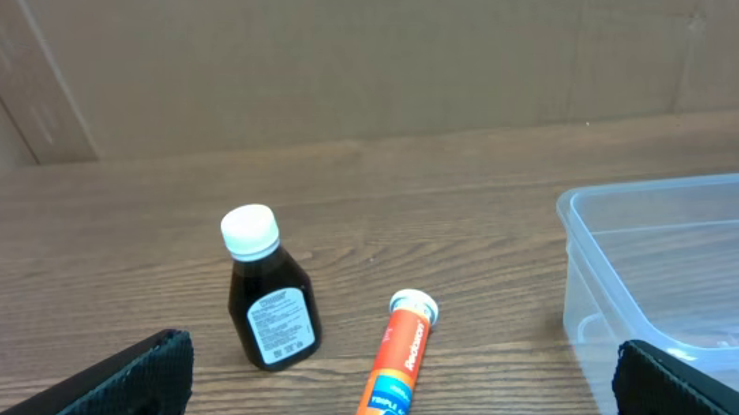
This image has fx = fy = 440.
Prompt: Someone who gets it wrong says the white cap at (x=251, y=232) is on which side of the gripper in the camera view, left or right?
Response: Right

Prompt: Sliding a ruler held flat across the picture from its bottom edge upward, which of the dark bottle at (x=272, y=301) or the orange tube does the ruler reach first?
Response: The orange tube

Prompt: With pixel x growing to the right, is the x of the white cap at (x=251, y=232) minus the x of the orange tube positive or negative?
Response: Negative

